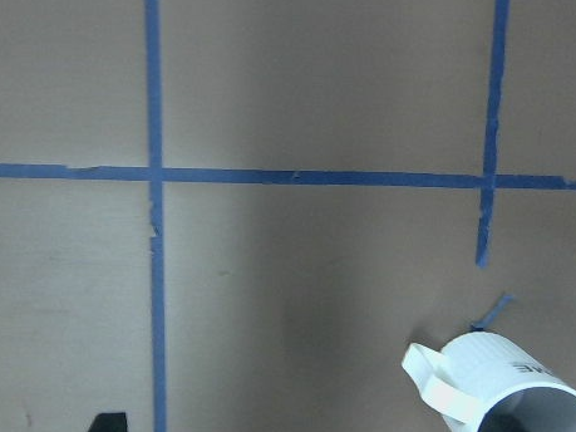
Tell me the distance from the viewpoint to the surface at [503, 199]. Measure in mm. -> 434 millimetres
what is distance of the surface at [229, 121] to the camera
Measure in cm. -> 41.4 centimetres
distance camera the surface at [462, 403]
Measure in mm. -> 364 millimetres
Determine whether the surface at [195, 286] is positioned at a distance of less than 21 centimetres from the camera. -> no
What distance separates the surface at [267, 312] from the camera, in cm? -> 43.9 centimetres
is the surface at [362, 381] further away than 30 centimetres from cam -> yes
